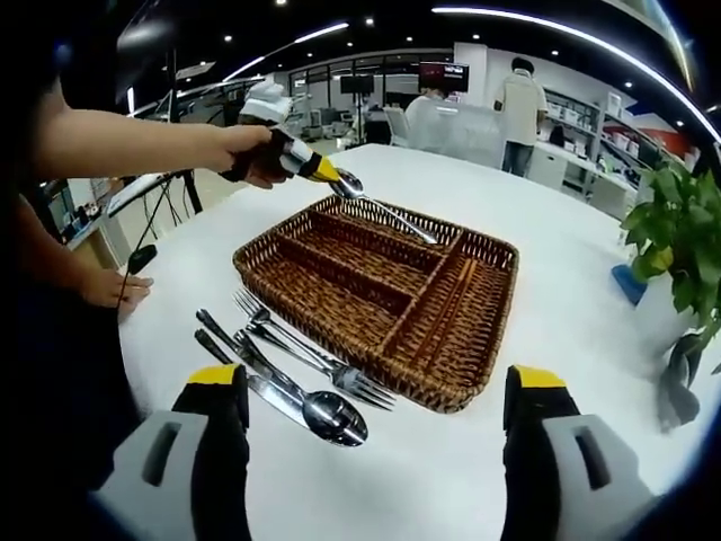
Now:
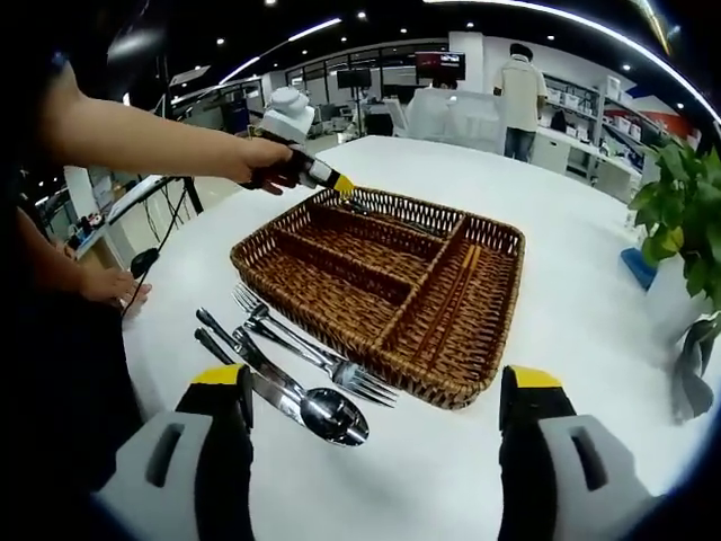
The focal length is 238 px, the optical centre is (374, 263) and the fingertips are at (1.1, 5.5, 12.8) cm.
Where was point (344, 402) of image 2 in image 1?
[343, 405]
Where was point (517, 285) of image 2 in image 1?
[510, 299]
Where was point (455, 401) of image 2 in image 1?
[450, 405]
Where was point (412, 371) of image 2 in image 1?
[412, 376]
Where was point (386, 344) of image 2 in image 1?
[386, 351]
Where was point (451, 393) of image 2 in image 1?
[447, 397]
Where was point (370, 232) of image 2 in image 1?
[370, 243]
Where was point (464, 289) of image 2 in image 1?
[459, 300]
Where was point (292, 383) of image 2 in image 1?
[293, 386]
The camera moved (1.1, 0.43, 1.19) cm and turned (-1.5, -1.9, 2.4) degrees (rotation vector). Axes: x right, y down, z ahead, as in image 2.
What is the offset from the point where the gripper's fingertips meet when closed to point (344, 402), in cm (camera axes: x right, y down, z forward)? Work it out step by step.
In image 1: (343, 405)
Lens distortion: too large to triangulate
Depth ~ 18.4 cm
Right of the camera ~ -2.7 cm
Down from the camera ~ 12.4 cm
Offset = (right, down, depth) - fingertips = (-2.7, 12.4, 18.4) - (1.1, 5.5, 12.8) = (-3.8, 6.9, 5.6) cm
If I closed now, would that point be between the fingertips? no
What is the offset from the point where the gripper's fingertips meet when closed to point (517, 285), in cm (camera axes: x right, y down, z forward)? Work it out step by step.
In image 1: (510, 299)
Lens distortion: too large to triangulate
Depth ~ 21.3 cm
Right of the camera ~ 14.7 cm
Down from the camera ~ 2.3 cm
Offset = (right, down, depth) - fingertips = (14.7, 2.3, 21.3) - (1.1, 5.5, 12.8) = (13.6, -3.2, 8.5) cm
If I closed now, would that point be between the fingertips? no
